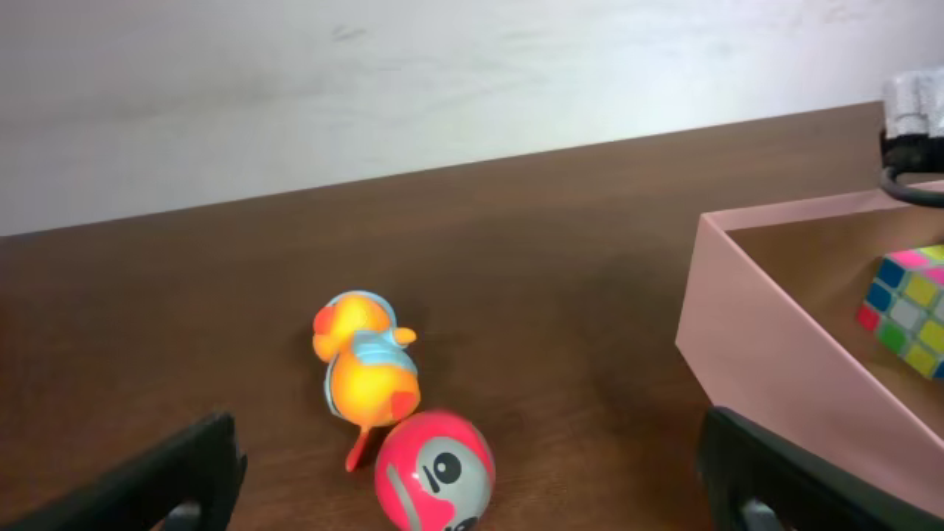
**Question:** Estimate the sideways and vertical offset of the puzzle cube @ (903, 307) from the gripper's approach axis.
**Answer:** Go 26.0 cm to the right and 7.6 cm down.

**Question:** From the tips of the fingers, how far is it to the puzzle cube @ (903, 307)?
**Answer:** Around 32.3 cm, I'd say.

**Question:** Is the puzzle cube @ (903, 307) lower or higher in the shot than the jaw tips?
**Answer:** In the shot, the puzzle cube @ (903, 307) appears higher than the jaw tips.

